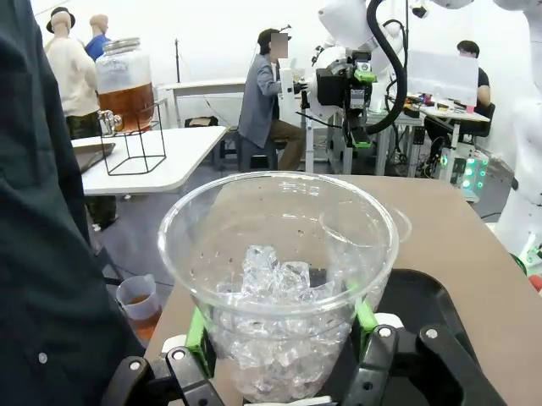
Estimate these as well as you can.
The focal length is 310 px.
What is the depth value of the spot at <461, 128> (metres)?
2.436m.
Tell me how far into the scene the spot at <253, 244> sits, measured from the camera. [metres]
0.159m.
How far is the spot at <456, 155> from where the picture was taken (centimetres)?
227.8cm.
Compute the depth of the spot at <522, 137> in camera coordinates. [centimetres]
53.9cm.
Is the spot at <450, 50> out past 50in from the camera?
Yes.
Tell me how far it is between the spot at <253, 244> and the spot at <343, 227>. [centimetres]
4.7cm.
